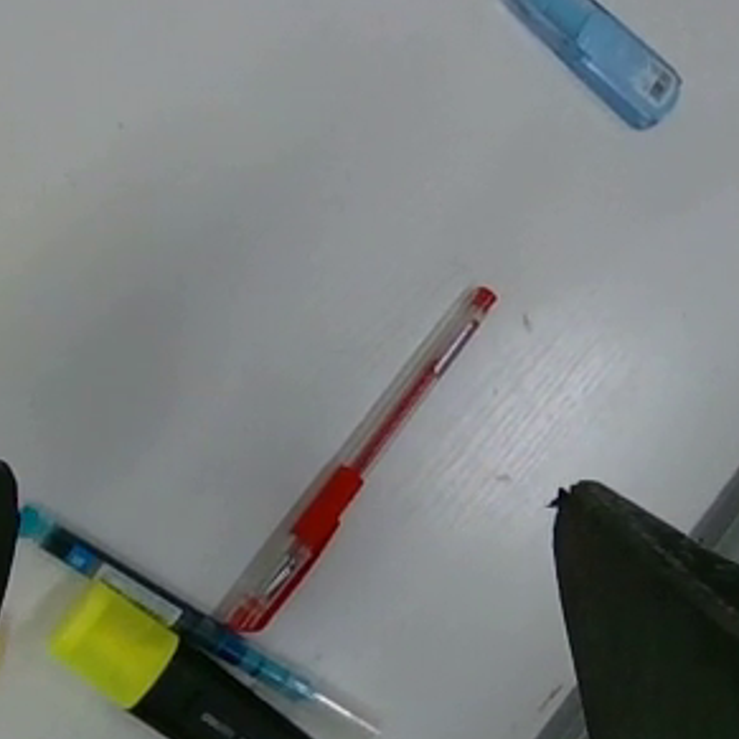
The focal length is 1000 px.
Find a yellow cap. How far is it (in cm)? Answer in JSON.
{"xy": [107, 641], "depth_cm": 30.0}
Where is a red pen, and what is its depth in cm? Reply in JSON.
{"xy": [288, 554], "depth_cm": 33.3}
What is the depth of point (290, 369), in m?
0.340
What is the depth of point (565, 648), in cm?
37.2
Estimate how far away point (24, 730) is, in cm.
30.5
